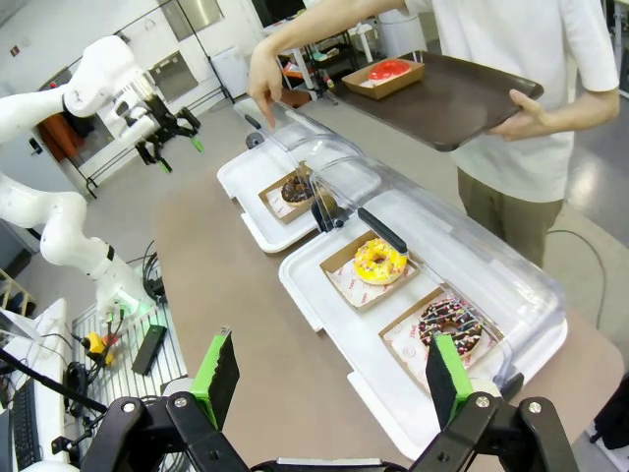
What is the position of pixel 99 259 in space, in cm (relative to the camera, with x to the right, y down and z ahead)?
(-61.1, 4.3, 86.2)

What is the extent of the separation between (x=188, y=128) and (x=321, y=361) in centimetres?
55.0

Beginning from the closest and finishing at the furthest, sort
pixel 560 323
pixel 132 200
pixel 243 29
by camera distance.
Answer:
pixel 560 323 < pixel 132 200 < pixel 243 29

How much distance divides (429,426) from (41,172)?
434.0 cm

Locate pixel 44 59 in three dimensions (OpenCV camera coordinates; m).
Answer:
(-2.967, -1.985, 2.646)

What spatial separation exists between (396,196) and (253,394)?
18.04 inches

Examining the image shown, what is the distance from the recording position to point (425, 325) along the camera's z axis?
492 millimetres

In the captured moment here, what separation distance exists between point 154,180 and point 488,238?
326.3 cm

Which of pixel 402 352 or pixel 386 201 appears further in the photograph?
pixel 386 201

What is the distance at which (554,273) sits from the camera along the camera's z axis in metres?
1.383

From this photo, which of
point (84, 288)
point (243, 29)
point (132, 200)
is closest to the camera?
point (84, 288)

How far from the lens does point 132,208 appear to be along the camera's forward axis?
9.702 ft

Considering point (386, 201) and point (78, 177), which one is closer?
point (386, 201)

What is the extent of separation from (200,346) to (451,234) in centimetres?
51.0

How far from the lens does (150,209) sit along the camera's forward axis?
2791 millimetres

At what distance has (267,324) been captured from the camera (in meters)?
0.630

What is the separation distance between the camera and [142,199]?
3009 millimetres

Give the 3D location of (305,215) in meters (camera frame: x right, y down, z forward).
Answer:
(-0.032, -0.060, 0.779)

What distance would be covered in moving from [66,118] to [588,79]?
14.482 ft

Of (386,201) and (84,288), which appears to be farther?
(84,288)

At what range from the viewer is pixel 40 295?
2690 mm

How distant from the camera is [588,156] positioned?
171.2cm

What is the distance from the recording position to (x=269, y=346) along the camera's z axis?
598 millimetres
